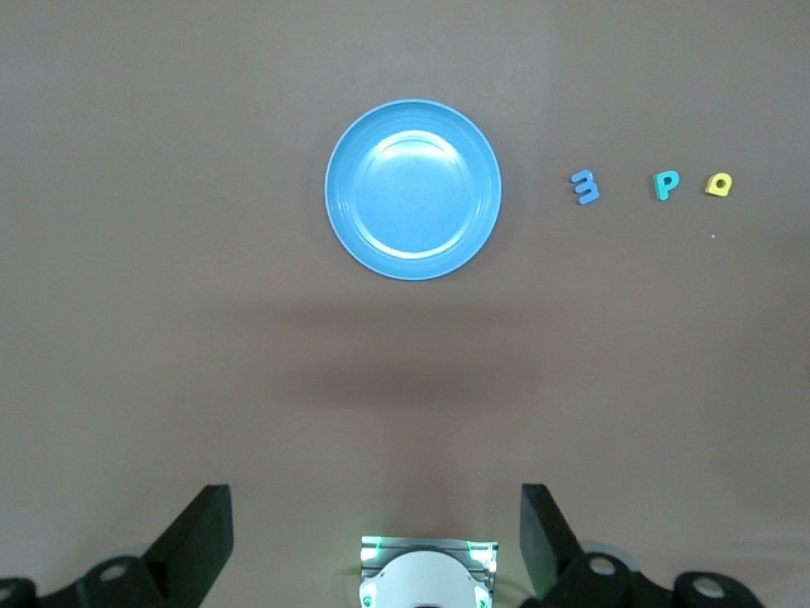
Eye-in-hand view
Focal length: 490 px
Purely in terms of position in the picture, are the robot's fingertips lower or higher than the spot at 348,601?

higher

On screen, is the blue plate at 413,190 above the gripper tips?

yes

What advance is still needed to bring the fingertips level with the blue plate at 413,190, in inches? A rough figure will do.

16 inches

